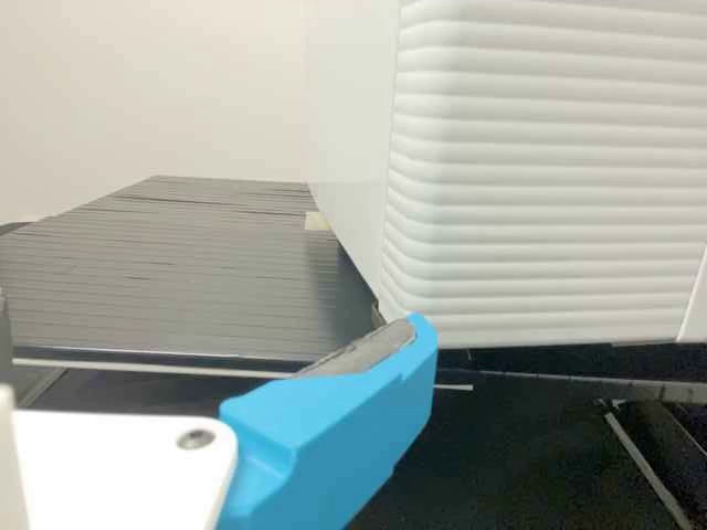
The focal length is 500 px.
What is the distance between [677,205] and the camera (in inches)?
7.77

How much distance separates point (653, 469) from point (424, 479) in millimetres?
209

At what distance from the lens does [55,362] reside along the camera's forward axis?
0.292 metres

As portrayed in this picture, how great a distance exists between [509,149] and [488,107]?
18 mm

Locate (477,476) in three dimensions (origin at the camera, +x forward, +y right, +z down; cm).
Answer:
(43.4, 10.8, 18.4)

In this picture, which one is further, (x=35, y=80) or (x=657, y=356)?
(x=35, y=80)

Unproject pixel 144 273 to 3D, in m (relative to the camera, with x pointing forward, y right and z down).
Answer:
(0.412, -0.172, 0.007)

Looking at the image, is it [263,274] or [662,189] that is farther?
[263,274]

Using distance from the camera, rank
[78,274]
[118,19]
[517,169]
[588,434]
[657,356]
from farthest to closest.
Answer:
1. [118,19]
2. [588,434]
3. [78,274]
4. [657,356]
5. [517,169]

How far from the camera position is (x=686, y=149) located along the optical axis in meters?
0.189

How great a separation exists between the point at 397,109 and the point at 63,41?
0.942 m

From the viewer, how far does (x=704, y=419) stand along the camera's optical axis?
0.416 metres

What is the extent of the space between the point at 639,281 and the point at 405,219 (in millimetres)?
102

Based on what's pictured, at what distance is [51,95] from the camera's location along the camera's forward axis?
931mm

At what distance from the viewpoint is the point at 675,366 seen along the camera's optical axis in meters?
0.291

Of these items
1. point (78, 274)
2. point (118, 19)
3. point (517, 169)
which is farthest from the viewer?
point (118, 19)

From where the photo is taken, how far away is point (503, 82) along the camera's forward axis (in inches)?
6.97

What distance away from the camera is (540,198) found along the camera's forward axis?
194 millimetres

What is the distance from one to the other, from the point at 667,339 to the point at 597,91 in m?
0.116

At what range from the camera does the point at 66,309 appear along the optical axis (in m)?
0.342

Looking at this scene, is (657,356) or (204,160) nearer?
(657,356)

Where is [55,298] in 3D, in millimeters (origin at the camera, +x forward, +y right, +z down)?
(356, -212, 25)

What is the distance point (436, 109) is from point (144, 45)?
34.99 inches
